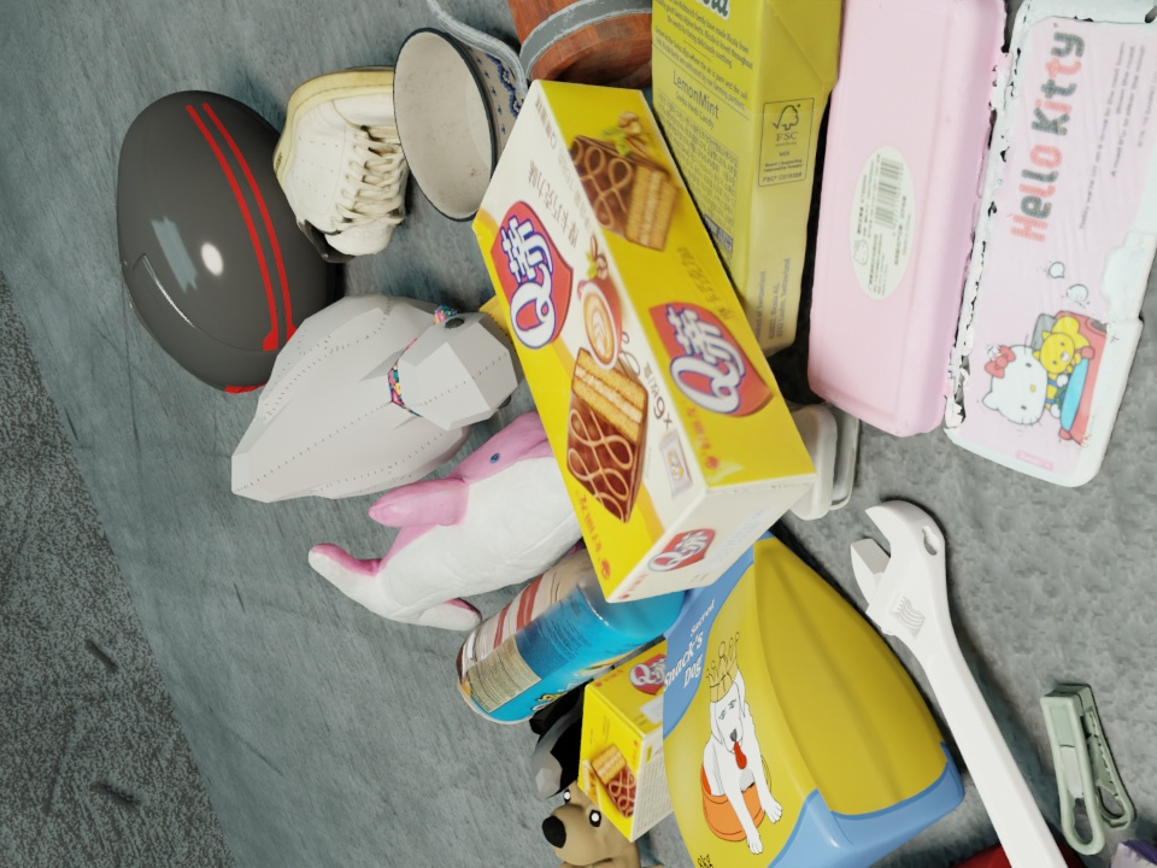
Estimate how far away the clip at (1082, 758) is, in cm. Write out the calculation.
Opposite edges: (1046, 694), (1102, 850)
Physical span across the line of sight: about 7.8 cm
Span in the image = sqrt((1102 - 1046)^2 + (850 - 694)^2) = 166 px
Focal length: about 1110 px
Depth = focal length * physical span / span in the image = 1110 * 7.8 / 166 = 52.2 cm
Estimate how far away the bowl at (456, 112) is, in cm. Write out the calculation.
Opposite edges: (456, 38), (456, 221)
Physical span across the line of sight: about 11.5 cm
Span in the image = 221 - 38 = 183 px
Depth = focal length * physical span / span in the image = 1110 * 11.5 / 183 = 69.8 cm
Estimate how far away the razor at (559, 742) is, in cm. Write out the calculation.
Opposite edges: (559, 698), (551, 797)
Physical span across the line of sight: about 7.3 cm
Span in the image = sqrt((559 - 551)^2 + (797 - 698)^2) = 99 px
Depth = focal length * physical span / span in the image = 1110 * 7.3 / 99 = 81.8 cm
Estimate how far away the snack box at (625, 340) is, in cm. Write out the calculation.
Opposite edges: (537, 81), (724, 571)
Physical span across the line of sight: about 25.3 cm
Span in the image = sqrt((724 - 537)^2 + (571 - 81)^2) = 524 px
Depth = focal length * physical span / span in the image = 1110 * 25.3 / 524 = 53.6 cm
